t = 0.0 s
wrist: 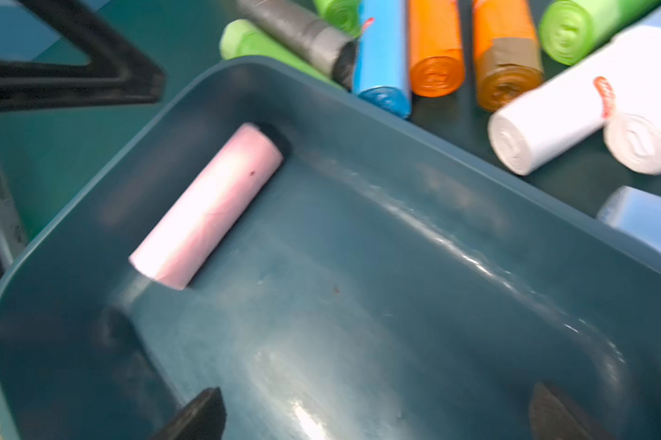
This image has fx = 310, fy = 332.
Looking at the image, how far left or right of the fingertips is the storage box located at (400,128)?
16 mm to the right
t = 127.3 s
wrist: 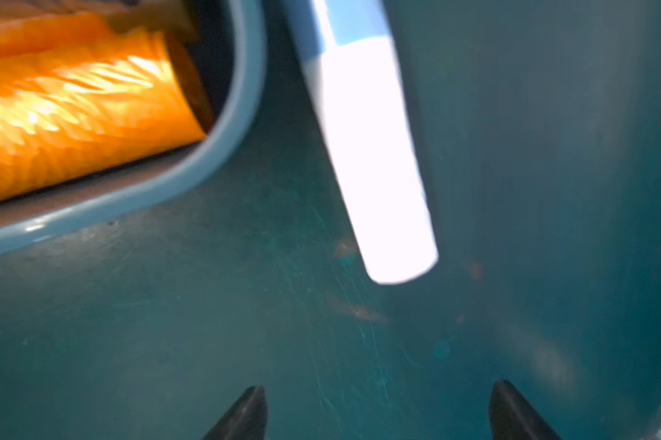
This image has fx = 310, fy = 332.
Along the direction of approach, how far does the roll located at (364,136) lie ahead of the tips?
roughly 98 mm
